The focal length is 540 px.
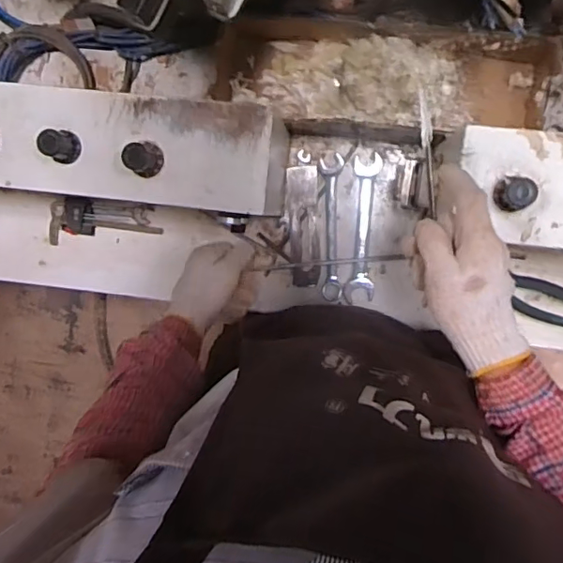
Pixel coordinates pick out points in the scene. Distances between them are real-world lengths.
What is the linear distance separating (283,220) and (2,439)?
3.658 ft

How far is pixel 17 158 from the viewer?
2.038 ft

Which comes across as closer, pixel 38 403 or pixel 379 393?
pixel 379 393

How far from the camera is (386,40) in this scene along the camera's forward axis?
64.1 cm

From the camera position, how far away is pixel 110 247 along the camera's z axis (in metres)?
0.818

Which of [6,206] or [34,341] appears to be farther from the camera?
[34,341]

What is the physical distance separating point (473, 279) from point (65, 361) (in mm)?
1240

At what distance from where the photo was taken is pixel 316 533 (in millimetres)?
248

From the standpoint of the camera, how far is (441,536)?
0.245 m

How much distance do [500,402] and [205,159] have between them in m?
0.385

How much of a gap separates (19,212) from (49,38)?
9.92 inches

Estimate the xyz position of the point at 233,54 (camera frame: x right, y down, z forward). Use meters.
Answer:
(-0.066, -0.311, 0.737)

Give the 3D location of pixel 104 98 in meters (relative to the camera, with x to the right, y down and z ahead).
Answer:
(-0.196, -0.203, 0.594)

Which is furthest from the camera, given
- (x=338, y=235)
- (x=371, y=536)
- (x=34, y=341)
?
(x=34, y=341)

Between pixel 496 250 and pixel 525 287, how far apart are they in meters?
0.348

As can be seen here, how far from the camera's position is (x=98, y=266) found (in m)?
0.827

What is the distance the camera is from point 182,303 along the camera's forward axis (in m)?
0.599

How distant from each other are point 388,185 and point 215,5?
35.4 centimetres

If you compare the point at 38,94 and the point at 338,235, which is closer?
the point at 38,94

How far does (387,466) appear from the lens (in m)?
0.284

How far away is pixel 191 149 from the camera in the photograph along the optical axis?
1.956 feet

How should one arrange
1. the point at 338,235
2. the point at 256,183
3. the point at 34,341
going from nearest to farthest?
the point at 256,183 < the point at 338,235 < the point at 34,341

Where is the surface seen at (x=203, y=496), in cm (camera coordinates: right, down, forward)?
(-3.9, 10.8, 27.0)
